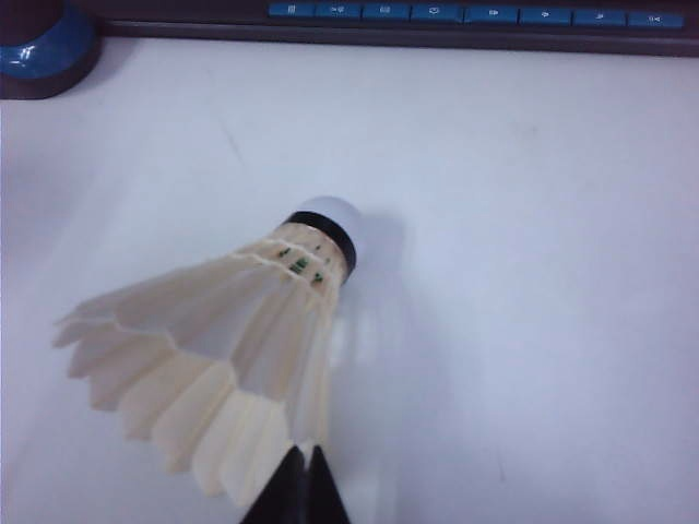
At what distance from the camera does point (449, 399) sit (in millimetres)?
137

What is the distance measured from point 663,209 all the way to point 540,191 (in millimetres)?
40

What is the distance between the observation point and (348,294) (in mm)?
160

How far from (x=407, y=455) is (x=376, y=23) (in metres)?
0.18

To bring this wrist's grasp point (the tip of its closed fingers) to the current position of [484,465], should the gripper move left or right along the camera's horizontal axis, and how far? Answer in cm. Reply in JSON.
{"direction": "right", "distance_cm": 4.1}

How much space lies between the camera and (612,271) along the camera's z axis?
0.512ft

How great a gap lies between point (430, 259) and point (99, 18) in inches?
7.93

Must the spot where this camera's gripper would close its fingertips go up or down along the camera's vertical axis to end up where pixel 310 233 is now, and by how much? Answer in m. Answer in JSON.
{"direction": "up", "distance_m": 0.045}

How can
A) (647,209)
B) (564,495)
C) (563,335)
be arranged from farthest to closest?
(647,209) > (563,335) > (564,495)

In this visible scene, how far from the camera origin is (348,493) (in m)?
0.12

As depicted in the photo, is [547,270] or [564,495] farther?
[547,270]

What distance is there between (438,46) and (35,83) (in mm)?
178

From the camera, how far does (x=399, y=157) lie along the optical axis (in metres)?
0.19

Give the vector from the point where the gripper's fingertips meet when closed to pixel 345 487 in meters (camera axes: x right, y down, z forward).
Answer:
(0.006, 0.020, 0.030)

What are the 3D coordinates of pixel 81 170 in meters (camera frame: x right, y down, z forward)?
(-0.110, -0.036, 0.201)

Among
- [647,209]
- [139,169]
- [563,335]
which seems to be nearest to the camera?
[563,335]

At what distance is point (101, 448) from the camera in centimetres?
13.7

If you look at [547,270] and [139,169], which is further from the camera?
[139,169]

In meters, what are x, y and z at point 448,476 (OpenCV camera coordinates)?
(0.023, 0.054, 0.125)

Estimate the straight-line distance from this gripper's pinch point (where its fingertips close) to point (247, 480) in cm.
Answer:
4.0

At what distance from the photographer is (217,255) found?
0.564 ft

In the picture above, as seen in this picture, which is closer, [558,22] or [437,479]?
[437,479]

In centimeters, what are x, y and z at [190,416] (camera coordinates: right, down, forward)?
(-4.5, 4.2, 13.4)

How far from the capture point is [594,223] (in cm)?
16.7

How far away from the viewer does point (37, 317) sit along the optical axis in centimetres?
16.4

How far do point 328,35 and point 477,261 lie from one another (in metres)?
0.13

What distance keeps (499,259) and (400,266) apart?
0.03 metres
